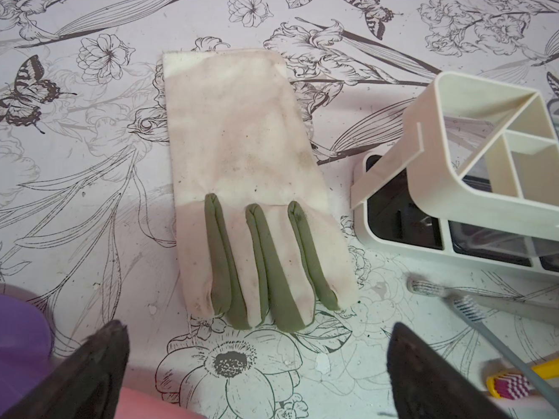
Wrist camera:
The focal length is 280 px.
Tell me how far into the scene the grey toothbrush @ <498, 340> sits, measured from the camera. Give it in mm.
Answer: 223 mm
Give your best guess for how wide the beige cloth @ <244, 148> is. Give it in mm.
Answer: 130 mm
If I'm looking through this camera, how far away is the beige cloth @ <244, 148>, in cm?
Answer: 25.2 cm
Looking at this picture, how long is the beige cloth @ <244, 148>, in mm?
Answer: 240 mm
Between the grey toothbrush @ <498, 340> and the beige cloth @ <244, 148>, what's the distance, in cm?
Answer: 25.0 cm
